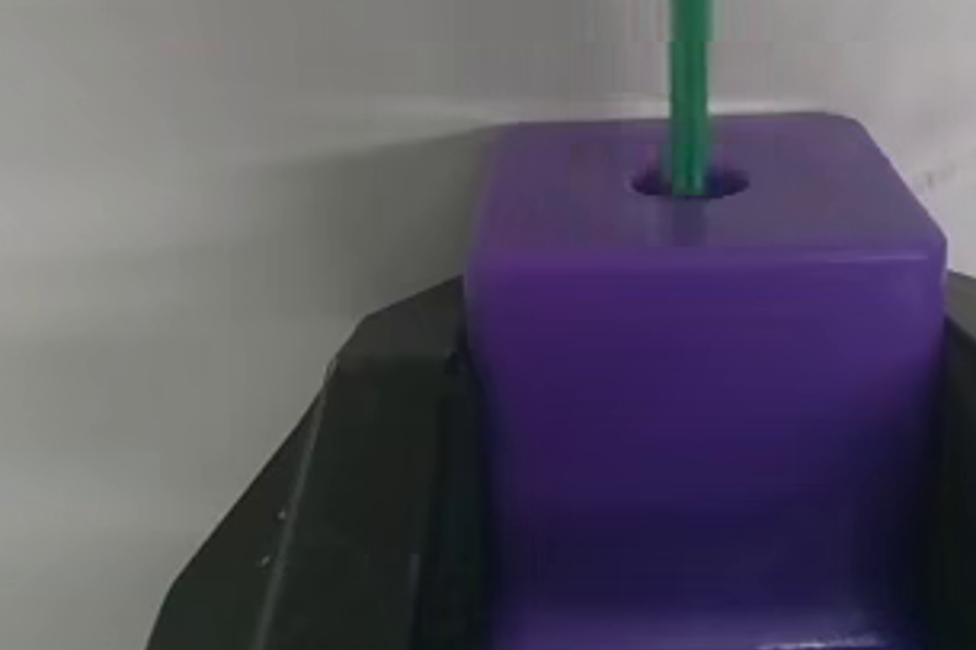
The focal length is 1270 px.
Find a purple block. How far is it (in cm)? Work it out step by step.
Pixel: (708, 373)
Opposite edges: (485, 391), (933, 384)
Apparent size = sqrt((933 - 485)^2 + (391 - 384)^2) = 448 px
Actual size ≈ 2.7 cm
Depth = focal length * actual size / apparent size = 1270 * 2.7 / 448 = 7.7 cm
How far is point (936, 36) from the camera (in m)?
0.09
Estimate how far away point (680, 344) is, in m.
0.07
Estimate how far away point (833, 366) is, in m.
0.07
